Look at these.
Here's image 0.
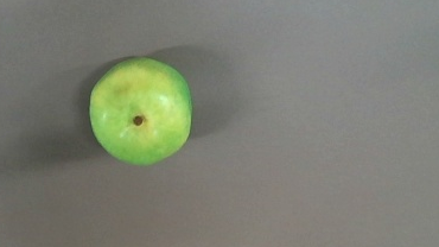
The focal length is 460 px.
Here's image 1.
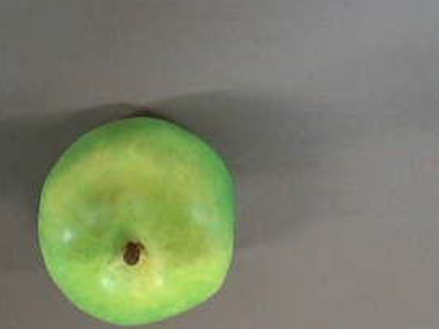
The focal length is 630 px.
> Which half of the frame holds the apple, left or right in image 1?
Left
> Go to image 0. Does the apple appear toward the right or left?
Left
